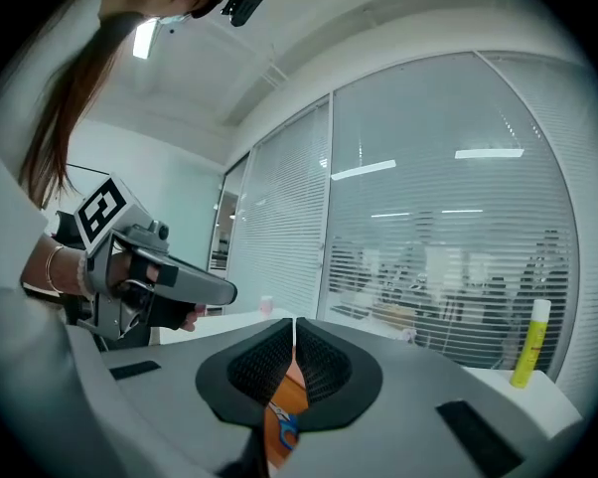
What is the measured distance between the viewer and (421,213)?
1.459ft

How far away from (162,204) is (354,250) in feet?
7.631

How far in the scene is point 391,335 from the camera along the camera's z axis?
429 millimetres

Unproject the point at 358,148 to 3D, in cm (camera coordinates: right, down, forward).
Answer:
(29.9, -46.0, 66.7)

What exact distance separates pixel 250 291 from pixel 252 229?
0.492 metres

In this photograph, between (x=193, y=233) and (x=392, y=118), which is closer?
(x=392, y=118)

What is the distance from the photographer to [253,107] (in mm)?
1969

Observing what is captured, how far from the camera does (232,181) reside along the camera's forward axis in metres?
1.973

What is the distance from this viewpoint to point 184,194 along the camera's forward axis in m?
1.767

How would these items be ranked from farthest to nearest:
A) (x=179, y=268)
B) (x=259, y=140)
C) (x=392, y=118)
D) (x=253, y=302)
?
(x=259, y=140) → (x=253, y=302) → (x=392, y=118) → (x=179, y=268)

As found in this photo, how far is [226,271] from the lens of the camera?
139.0cm

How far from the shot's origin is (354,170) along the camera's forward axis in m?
0.668

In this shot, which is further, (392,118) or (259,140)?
(259,140)

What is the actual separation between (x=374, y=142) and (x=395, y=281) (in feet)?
2.079

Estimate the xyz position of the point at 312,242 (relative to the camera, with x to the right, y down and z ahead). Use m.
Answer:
(0.068, 0.020, 0.754)

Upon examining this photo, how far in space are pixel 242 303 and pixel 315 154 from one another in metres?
1.205

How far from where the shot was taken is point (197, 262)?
1.887m

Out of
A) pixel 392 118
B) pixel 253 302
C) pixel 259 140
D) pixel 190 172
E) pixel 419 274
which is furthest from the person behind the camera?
pixel 190 172

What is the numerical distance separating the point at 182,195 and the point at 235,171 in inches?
32.81

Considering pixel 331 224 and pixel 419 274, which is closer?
pixel 419 274

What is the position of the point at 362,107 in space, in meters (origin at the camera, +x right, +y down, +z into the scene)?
(0.367, -0.771, 0.677)

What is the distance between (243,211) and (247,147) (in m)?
0.897

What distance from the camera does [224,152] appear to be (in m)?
2.163
